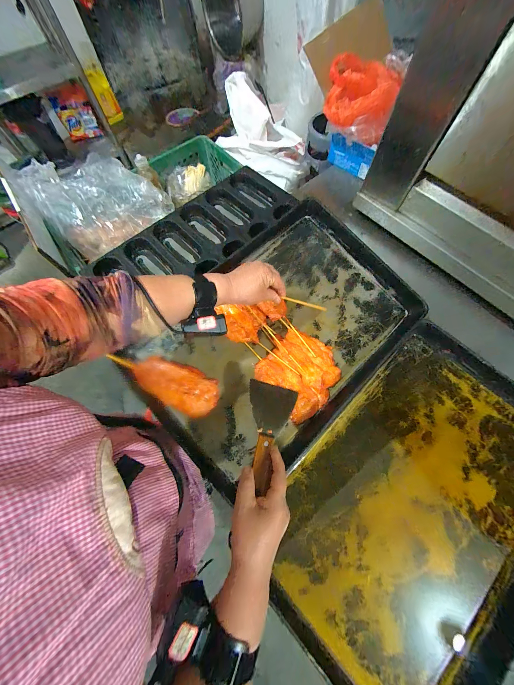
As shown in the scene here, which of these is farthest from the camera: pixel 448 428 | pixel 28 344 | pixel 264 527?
pixel 448 428

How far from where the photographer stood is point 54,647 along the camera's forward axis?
150mm

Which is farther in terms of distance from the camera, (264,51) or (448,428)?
(264,51)

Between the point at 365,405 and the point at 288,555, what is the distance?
319 millimetres

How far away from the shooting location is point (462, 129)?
1.555ft

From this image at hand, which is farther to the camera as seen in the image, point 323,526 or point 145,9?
point 145,9

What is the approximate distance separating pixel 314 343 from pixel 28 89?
7.060 ft

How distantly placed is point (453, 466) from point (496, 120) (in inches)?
26.27

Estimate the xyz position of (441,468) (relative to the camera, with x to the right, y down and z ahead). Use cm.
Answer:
(37.1, 25.3, 46.8)

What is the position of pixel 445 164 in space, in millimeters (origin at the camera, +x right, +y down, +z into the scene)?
(430, -405, 529)

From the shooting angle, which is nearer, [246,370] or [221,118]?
[246,370]

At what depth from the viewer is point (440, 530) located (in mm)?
430

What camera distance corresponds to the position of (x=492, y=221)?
0.53m

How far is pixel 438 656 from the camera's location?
14.70 inches

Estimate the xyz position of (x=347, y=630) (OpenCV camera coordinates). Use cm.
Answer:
(15.1, 48.0, 39.2)

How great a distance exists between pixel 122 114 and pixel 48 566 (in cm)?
262.2

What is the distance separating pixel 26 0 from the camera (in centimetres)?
119.4

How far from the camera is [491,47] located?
38.4 centimetres

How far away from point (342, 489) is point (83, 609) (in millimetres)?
430

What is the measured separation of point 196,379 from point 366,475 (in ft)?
1.30

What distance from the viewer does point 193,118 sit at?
204.0 cm

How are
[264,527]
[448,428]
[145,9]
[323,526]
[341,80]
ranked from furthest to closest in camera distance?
[145,9]
[341,80]
[448,428]
[323,526]
[264,527]

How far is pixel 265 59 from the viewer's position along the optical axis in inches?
71.04
